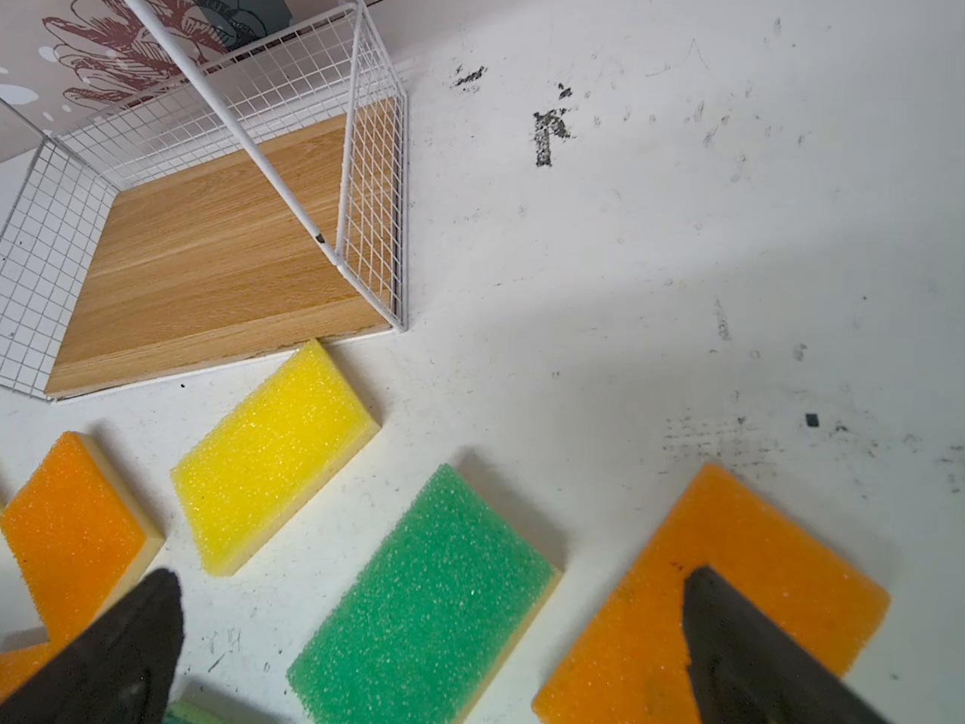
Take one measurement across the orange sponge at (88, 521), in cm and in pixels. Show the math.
Actual span ≈ 8.0 cm
Edge pixels: (21, 570), (130, 492)
Apparent span = √((130 − 21)² + (570 − 492)²) = 134 px
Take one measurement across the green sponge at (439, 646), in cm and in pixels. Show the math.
Actual span ≈ 6.9 cm
Edge pixels: (354, 584), (486, 681)
Apparent span = √((486 − 354)² + (681 − 584)²) = 164 px
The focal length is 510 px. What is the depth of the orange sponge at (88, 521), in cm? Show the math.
Distance = focal length × actual span ÷ apparent span = 510 × 8.0 ÷ 134 = 30.4 cm
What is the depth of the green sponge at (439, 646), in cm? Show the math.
Distance = focal length × actual span ÷ apparent span = 510 × 6.9 ÷ 164 = 21.5 cm
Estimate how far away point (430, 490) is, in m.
0.245
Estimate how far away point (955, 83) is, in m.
0.260
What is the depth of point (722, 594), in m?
0.084
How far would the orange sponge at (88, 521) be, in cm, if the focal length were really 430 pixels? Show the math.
Distance = focal length × actual span ÷ apparent span = 430 × 8.0 ÷ 134 = 25.7 cm
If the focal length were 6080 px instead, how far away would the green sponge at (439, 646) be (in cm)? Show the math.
Distance = focal length × actual span ÷ apparent span = 6080 × 6.9 ÷ 164 = 255.8 cm
